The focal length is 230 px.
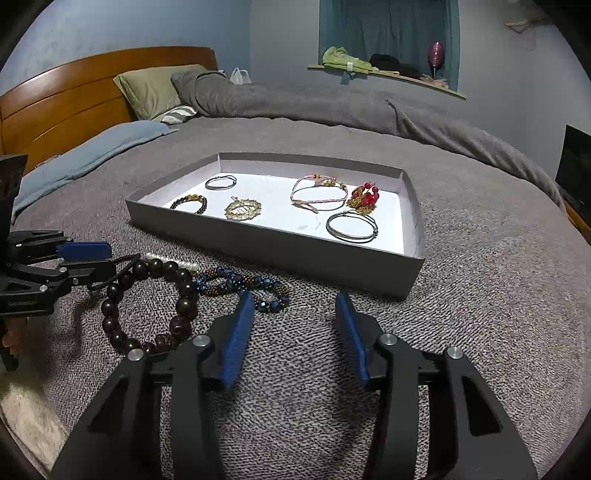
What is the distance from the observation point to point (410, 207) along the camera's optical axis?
205 mm

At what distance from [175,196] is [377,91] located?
4.179ft

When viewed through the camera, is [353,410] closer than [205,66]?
Yes

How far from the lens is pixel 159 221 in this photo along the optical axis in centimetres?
18.9

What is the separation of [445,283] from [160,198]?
12.64 inches

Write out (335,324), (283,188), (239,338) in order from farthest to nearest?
(283,188) > (335,324) > (239,338)

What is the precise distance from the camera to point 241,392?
0.096m

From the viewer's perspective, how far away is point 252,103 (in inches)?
32.19

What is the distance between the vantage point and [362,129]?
0.672 m

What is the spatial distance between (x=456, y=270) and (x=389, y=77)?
2.298 m

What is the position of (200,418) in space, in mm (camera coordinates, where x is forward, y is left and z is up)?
(42, 24, -46)

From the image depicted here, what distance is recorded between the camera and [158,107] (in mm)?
853

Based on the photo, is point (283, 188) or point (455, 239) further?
point (283, 188)

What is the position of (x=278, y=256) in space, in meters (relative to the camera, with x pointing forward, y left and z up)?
(0.156, 0.010, -0.010)

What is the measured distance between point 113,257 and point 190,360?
0.173 meters

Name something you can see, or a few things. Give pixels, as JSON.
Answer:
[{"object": "blue bead strand", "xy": [244, 284]}]

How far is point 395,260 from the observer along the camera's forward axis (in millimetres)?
125

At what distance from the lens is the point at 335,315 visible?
121mm
